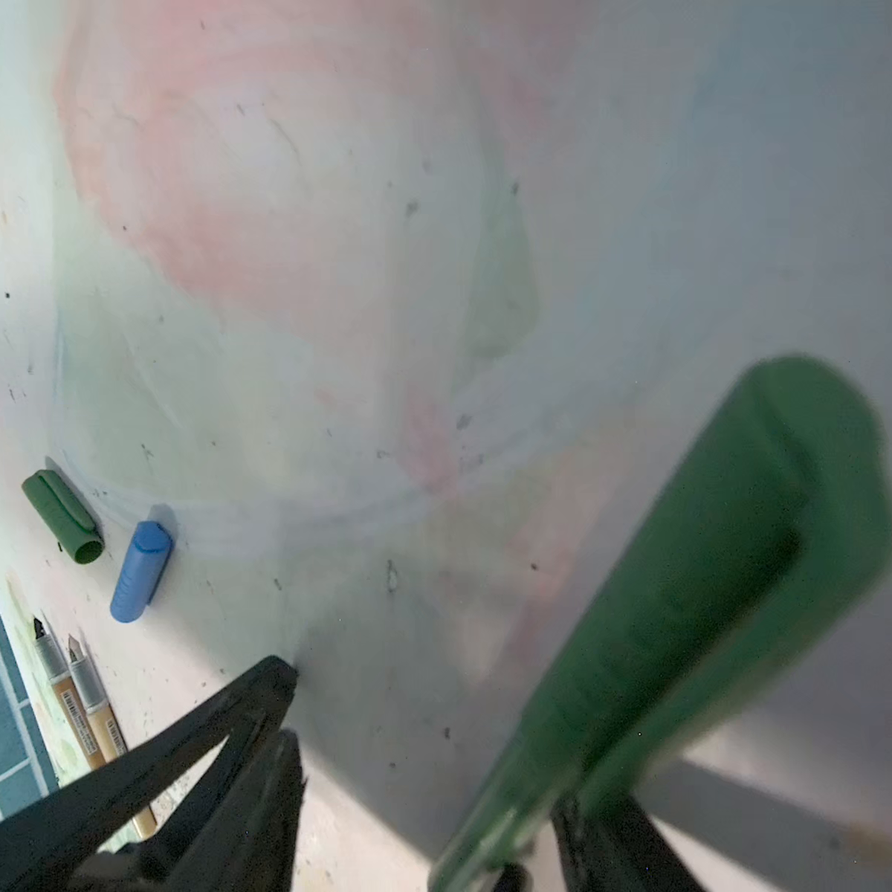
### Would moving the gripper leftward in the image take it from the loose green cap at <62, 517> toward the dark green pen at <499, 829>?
No.

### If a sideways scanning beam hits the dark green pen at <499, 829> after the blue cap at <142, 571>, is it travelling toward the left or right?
Right.

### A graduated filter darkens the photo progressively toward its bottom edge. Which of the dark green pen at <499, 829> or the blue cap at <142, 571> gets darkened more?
The dark green pen.

